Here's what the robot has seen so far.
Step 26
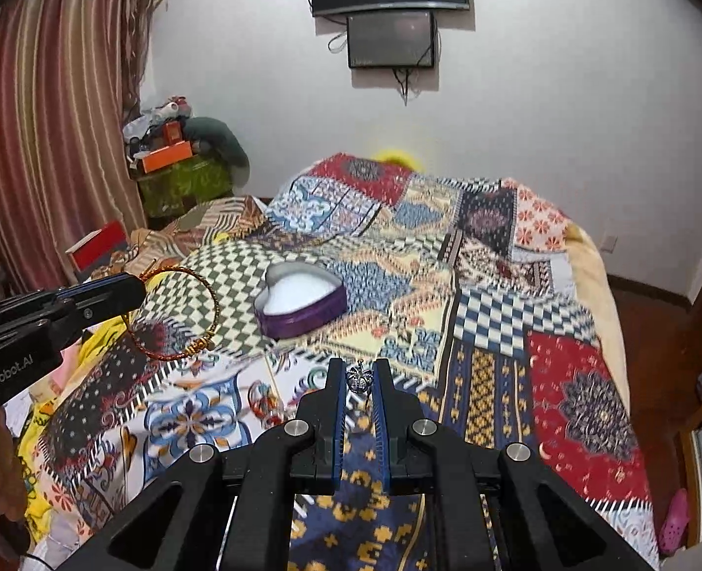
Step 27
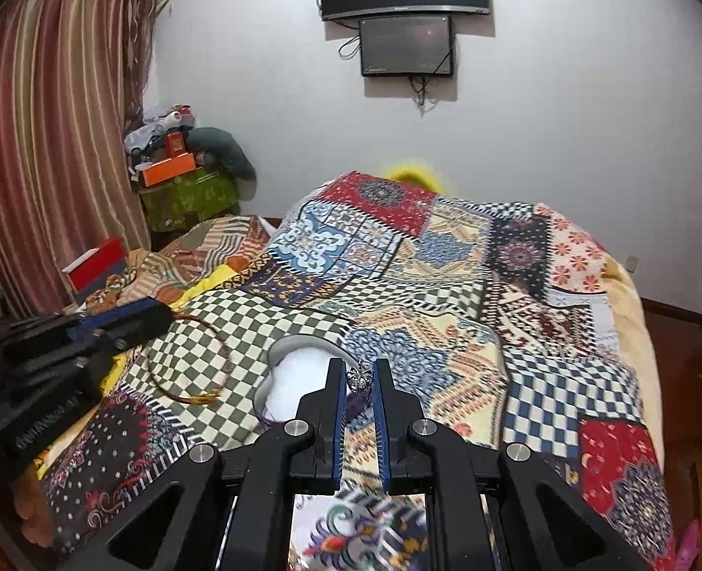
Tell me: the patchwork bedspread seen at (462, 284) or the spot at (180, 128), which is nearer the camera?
The closer one is the patchwork bedspread seen at (462, 284).
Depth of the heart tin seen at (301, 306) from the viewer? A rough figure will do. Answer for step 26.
Somewhere near 32 centimetres.
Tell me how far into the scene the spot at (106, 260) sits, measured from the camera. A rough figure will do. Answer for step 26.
It's 86 centimetres away.
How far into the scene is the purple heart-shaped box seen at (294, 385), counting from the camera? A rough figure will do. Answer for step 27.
The depth is 25 centimetres.
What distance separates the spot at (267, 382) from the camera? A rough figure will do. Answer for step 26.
About 23 centimetres from the camera.
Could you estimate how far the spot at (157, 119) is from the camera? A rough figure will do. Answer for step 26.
The camera is 129 centimetres from the spot at (157, 119).
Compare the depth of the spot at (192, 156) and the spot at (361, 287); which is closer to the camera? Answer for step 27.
The spot at (361, 287) is the nearer one.
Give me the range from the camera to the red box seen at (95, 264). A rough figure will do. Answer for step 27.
Looks like 88 centimetres.
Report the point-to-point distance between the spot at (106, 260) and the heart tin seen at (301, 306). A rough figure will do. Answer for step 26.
Best guess: 102 centimetres.
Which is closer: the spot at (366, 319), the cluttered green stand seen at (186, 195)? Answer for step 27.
Closer: the spot at (366, 319)
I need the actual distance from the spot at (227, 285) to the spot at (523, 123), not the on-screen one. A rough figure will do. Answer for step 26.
They're about 139 centimetres apart.
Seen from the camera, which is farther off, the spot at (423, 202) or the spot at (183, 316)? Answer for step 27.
The spot at (423, 202), I'd say.
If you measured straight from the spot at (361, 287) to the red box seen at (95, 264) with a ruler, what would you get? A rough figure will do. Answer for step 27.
I'd say 110 centimetres.
